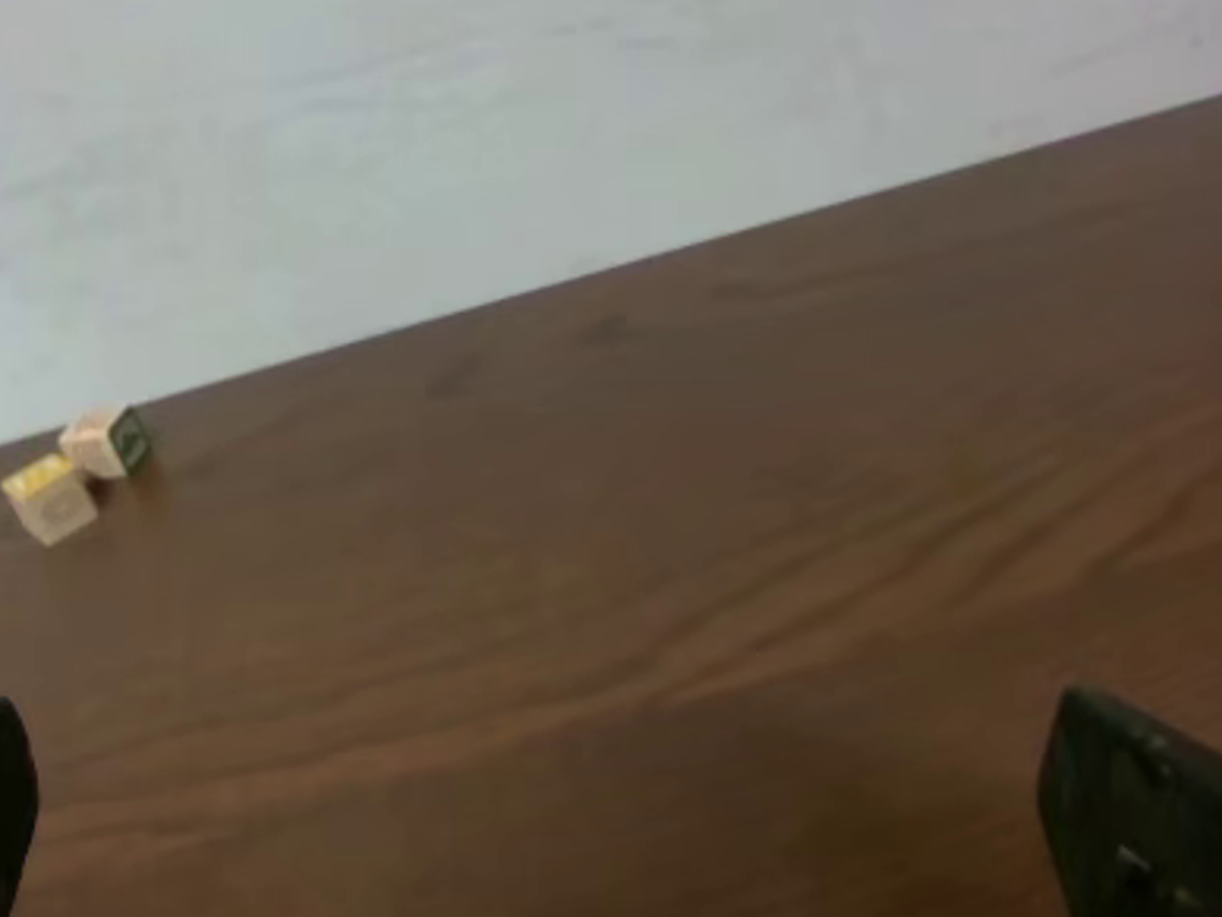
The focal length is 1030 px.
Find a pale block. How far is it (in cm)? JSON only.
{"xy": [45, 493], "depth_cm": 49.5}
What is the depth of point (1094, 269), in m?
0.496
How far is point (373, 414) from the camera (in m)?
0.542
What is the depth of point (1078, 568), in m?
0.331
